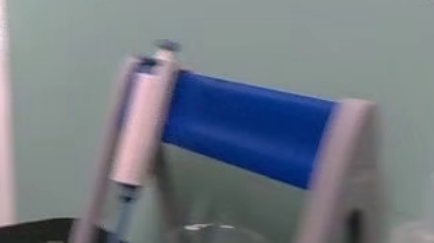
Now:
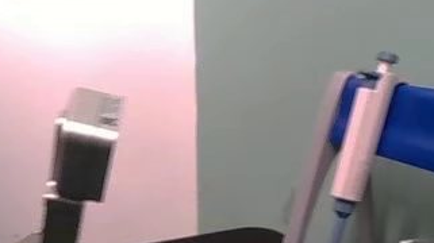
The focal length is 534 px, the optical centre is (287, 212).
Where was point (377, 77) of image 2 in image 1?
[158, 63]
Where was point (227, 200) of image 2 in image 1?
[43, 192]
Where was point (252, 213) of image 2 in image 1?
[67, 205]
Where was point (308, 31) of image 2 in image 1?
[114, 18]
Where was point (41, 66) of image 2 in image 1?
out of view
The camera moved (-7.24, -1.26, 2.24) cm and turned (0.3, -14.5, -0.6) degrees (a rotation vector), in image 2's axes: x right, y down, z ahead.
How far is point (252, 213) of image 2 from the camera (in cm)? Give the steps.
Same point in image 1: (67, 205)
Lens distortion: small
Without the rotation = (67, 205) rotated by (-0.3, 14.5, 0.6) degrees = (213, 207)
Shift in x = 213 − 252 = -39 px
Pixels from centre = 213 − 287 = -74 px
Depth = (focal length × move right − pixels from centre × move ahead) ÷ shift = (534 × (-7.24) − (-74) × 2.24) ÷ (-39) = (-3866.16 − (-165.76)) ÷ (-39) = -3700.4 ÷ (-39) = 94.9 cm
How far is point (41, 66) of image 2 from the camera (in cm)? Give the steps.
Same point in image 1: out of view, so can't triangulate
Depth by eye ≈ 90.5 cm
